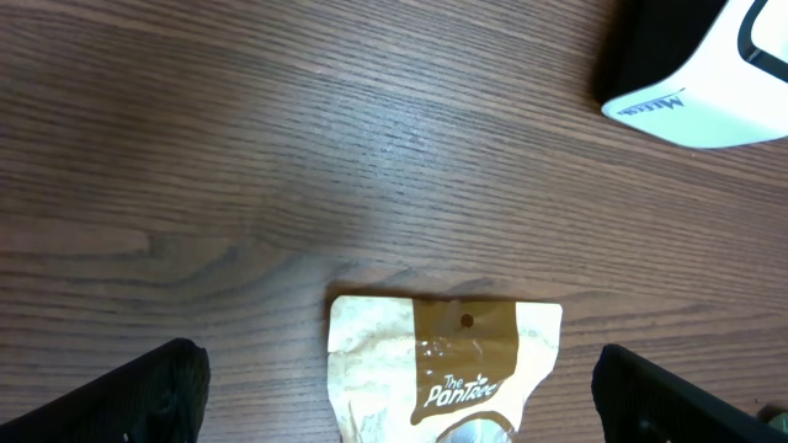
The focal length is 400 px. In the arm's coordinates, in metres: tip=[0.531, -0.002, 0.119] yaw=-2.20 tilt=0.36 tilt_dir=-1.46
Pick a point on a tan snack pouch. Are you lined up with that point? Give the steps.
Tan snack pouch: pixel (441, 363)
Where the gripper would land: (331, 237)
Offset right in the picture ≈ 0.051 m
Offset up in the picture ≈ -0.062 m
Picture right, in the arm's axes = (cos(yaw), sin(yaw)) = (cos(-2.20), sin(-2.20)) = (-0.589, -0.808)
Picture up, in the arm's axes = (-sin(yaw), cos(yaw)) = (0.808, -0.589)
Move = offset right × picture right + offset up × picture up = 0.051 × (-0.589, -0.808) + (-0.062) × (0.808, -0.589) = (-0.080, -0.005) m
New position = tip + move = (0.531, -0.002) + (-0.080, -0.005) = (0.451, -0.007) m
Distance to move = √((-0.080)² + (-0.005)²) = 0.080 m
Lined up (within 0.02 m)? 0.080 ≥ 0.02, so no
